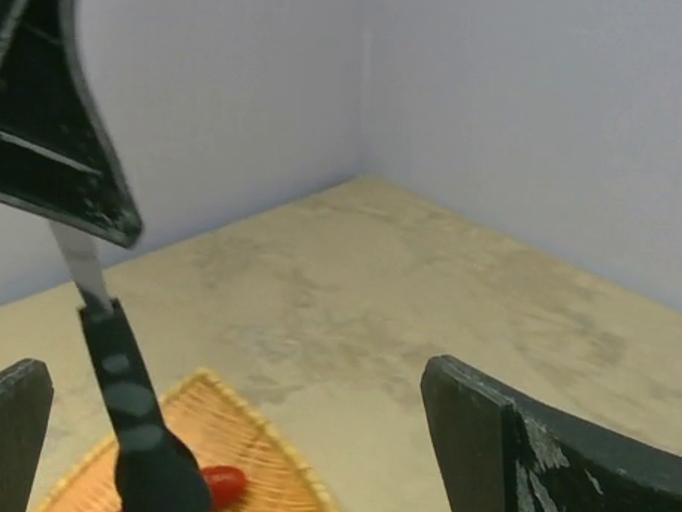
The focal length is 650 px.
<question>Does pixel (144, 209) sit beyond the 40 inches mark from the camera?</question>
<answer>no</answer>
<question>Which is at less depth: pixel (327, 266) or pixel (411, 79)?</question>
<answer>The nearer one is pixel (327, 266).</answer>
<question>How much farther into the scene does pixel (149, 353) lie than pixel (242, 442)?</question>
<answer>About 4.8 inches.</answer>
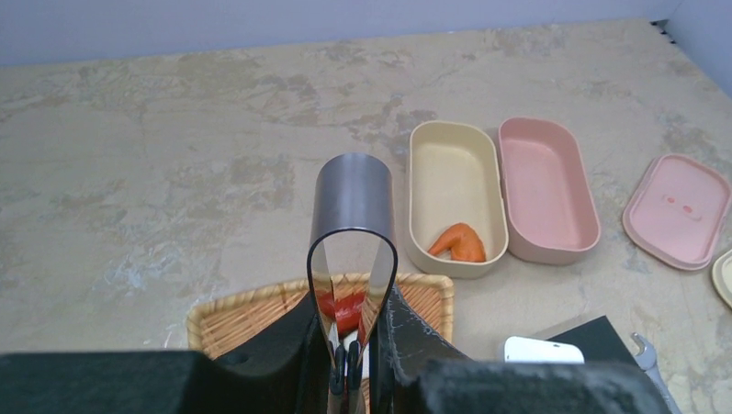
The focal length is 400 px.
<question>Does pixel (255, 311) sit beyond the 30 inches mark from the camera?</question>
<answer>no</answer>
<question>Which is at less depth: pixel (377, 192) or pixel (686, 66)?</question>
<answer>The nearer one is pixel (377, 192).</answer>
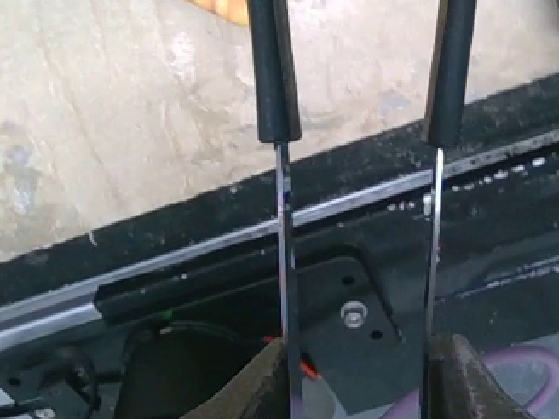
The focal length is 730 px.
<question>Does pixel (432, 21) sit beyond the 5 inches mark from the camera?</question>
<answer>yes</answer>
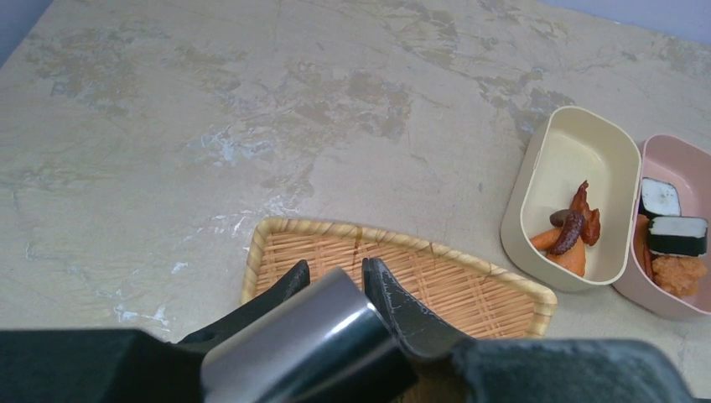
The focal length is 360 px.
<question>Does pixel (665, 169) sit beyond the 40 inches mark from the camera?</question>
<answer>no</answer>
